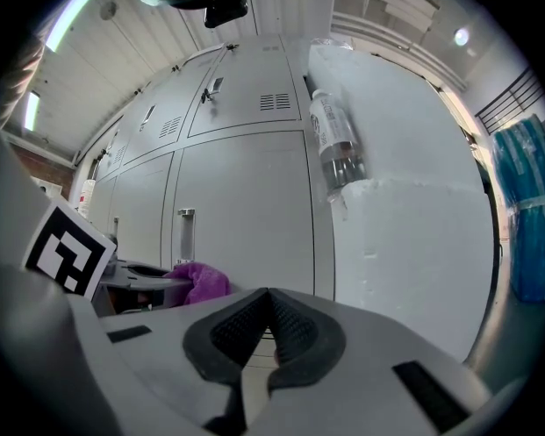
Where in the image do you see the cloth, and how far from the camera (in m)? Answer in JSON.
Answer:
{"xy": [198, 281], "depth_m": 0.140}

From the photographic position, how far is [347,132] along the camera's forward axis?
153 millimetres

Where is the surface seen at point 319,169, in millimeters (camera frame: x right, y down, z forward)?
(77, -80, 206)

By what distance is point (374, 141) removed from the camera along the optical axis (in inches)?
5.72

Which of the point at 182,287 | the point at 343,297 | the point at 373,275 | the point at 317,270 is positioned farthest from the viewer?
the point at 317,270

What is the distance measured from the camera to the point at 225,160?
0.738 ft

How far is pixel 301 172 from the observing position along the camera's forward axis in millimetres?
209

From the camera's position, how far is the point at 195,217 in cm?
21.5

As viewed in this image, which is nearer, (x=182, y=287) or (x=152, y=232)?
(x=182, y=287)

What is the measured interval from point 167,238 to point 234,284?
160mm

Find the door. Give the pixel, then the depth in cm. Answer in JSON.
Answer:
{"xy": [246, 212], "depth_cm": 20.7}

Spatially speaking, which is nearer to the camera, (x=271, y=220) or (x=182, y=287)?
(x=182, y=287)

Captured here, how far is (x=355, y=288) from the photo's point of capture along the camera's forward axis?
0.405ft

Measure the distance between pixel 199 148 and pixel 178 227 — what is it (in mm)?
164

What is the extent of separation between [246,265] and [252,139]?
22.5 centimetres

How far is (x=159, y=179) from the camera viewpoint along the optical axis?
0.776ft

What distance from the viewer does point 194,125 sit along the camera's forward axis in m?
0.250

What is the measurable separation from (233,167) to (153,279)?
0.201 metres

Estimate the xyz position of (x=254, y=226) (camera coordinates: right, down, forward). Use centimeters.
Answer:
(-2.7, 1.4, 20.3)
